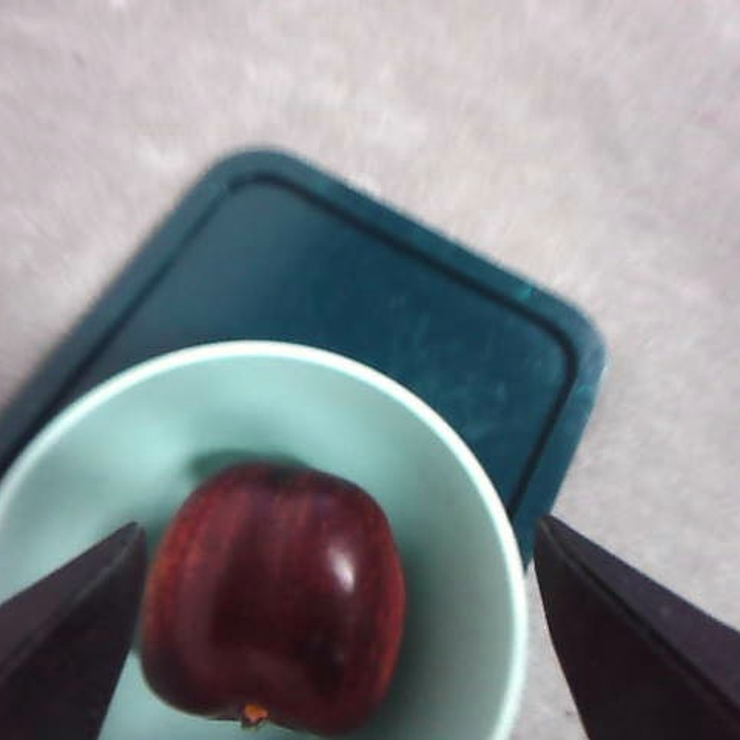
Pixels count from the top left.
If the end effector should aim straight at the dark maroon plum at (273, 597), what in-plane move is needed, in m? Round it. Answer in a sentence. Adjust 0.02 meters left and 0.03 meters down.
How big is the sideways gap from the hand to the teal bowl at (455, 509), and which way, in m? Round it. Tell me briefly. 0.03 meters right.
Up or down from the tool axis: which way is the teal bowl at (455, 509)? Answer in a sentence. The gripper should go down.
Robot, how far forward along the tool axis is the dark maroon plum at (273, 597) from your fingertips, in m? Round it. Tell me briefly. 0.03 meters along the approach axis.
